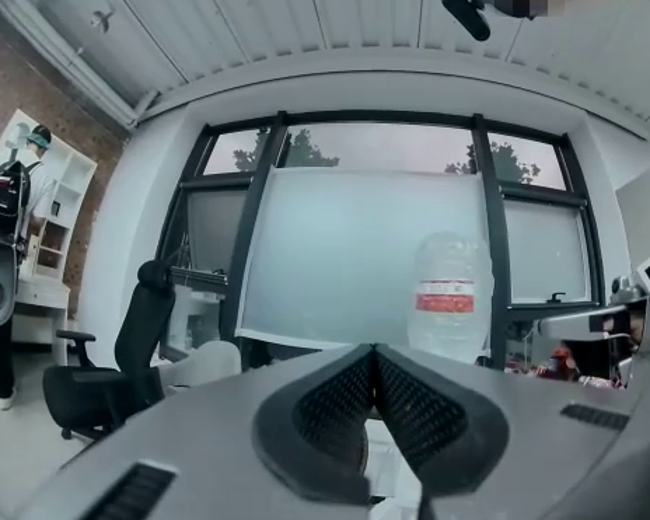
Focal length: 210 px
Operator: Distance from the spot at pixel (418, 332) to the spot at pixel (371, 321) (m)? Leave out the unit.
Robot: 0.61
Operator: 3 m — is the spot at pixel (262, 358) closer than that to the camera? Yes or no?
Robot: Yes.
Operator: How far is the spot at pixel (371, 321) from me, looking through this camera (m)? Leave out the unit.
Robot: 1.22
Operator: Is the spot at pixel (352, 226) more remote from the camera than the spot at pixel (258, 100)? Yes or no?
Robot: No.
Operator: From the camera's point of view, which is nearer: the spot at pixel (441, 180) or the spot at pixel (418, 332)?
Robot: spot at pixel (418, 332)
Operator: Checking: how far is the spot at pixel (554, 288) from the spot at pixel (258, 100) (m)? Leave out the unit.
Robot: 2.73
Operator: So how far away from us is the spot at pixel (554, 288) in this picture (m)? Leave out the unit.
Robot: 0.89
